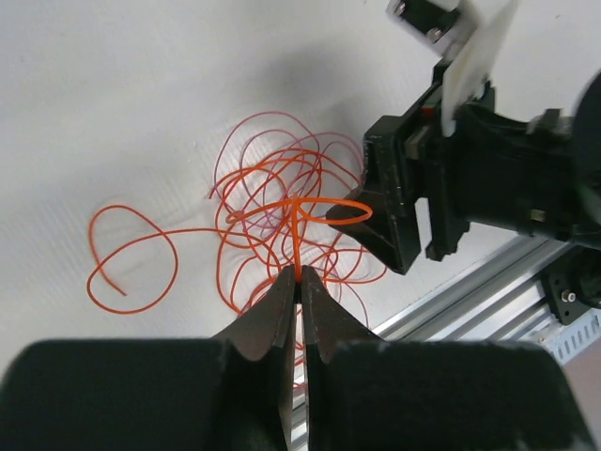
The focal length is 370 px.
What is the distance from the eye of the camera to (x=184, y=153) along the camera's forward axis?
0.888 ft

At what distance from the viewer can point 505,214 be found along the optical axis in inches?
7.22

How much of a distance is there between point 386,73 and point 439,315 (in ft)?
0.76

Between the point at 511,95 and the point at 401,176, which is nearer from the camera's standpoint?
the point at 401,176

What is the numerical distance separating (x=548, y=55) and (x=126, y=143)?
399 millimetres

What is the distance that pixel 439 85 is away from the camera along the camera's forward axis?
0.633 feet

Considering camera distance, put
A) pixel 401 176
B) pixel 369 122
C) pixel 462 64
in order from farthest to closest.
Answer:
1. pixel 369 122
2. pixel 401 176
3. pixel 462 64

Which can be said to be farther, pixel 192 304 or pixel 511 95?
pixel 511 95

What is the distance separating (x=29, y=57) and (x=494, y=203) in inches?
11.62

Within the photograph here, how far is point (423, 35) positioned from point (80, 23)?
0.730 ft

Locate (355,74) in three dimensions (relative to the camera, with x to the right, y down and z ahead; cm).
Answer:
(4.4, -13.0, 30.4)

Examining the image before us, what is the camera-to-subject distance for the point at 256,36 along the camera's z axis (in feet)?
0.91

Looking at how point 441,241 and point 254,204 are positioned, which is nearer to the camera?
point 441,241

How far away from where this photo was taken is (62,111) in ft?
0.80

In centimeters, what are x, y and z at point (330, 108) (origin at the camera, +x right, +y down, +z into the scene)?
(2.2, -10.0, 30.1)

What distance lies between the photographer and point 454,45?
16.4 cm

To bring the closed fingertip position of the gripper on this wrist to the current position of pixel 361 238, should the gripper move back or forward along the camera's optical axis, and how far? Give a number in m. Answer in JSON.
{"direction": "forward", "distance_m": 0.109}

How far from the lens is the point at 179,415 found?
30 millimetres

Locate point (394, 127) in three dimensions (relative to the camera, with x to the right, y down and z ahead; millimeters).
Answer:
(44, -49, 173)

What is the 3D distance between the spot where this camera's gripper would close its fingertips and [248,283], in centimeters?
15.4

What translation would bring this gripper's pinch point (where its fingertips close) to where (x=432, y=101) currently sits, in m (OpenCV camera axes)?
(0.065, -0.081, 0.031)

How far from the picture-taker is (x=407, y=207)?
7.66 inches

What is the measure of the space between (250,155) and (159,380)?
26.5cm

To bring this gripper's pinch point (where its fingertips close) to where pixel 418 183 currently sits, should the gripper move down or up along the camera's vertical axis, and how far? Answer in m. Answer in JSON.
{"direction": "up", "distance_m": 0.042}

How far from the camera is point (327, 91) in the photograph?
0.979ft

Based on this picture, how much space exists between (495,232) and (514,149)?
220 millimetres

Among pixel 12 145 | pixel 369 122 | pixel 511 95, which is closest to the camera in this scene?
pixel 12 145
